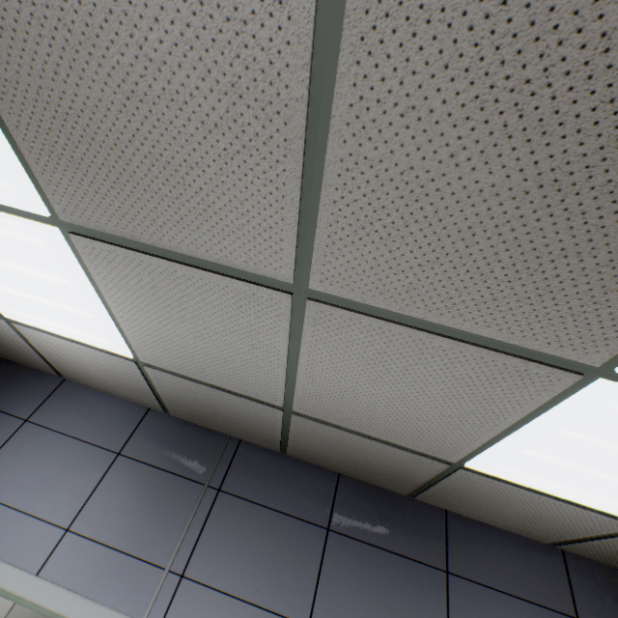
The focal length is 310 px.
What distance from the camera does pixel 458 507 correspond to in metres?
2.18

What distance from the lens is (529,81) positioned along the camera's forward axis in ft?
1.83

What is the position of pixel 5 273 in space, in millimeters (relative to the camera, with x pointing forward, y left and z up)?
(1629, 1601, 186)

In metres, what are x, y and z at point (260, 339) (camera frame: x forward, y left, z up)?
(1.39, 0.22, -0.14)

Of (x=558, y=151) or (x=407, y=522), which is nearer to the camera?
(x=558, y=151)

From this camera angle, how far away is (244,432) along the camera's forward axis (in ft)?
7.64

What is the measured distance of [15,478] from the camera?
215 cm

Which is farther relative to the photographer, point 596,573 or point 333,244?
point 596,573

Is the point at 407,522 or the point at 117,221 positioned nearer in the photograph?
the point at 117,221

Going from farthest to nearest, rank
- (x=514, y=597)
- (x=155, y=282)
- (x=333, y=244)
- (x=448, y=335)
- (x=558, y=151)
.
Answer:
1. (x=514, y=597)
2. (x=155, y=282)
3. (x=448, y=335)
4. (x=333, y=244)
5. (x=558, y=151)

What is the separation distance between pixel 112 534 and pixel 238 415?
108 centimetres

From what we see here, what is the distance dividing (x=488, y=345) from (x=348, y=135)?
0.81 meters

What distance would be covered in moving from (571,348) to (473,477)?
1193 millimetres

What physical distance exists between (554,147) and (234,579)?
2.57 meters

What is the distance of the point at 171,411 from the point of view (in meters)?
2.48

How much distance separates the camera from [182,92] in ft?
2.42

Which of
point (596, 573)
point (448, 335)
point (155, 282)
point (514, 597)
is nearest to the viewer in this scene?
point (448, 335)

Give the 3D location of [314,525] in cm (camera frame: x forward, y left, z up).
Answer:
(214, -4, -150)

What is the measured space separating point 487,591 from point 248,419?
1895mm

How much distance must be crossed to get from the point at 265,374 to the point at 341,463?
110cm

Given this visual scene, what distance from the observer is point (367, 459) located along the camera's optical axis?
2.03 metres

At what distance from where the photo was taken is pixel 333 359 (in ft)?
4.39

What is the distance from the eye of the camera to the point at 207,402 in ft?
6.93
